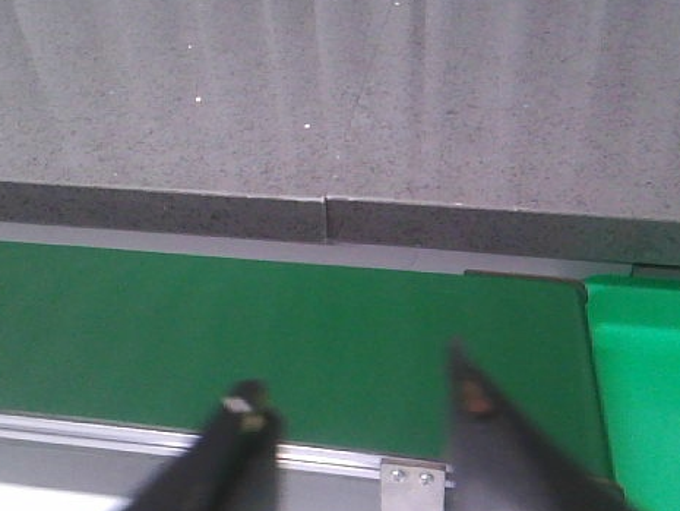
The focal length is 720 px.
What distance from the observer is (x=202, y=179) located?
544mm

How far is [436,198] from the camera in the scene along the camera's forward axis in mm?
516

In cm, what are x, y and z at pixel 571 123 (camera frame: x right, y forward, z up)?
(19.4, 60.0, 11.0)

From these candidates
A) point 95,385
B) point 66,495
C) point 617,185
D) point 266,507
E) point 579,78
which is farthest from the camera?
point 579,78

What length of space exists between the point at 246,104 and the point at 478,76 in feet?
0.73

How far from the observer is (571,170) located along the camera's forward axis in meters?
0.54

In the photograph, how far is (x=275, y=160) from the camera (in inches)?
22.28

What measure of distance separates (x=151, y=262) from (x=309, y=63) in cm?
30.9

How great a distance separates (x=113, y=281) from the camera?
1.599 feet

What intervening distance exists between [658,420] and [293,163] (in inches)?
12.37

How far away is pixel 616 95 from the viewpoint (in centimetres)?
64.2

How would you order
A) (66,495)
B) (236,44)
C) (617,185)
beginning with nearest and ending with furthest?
(66,495) → (617,185) → (236,44)

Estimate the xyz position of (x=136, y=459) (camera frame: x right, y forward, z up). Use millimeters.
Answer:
(-128, 462, -128)

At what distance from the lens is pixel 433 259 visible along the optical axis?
1.770 feet

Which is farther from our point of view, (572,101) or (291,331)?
(572,101)

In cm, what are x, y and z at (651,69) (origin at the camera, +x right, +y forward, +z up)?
(29.7, 68.3, 17.7)

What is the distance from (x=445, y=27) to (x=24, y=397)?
0.58 m

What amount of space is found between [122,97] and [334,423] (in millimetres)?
413

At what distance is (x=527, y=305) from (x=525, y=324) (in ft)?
0.06

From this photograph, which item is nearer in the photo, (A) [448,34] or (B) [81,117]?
(B) [81,117]

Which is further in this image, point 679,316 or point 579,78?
point 579,78

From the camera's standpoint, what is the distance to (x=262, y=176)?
0.55 metres

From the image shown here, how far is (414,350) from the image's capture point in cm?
43.2
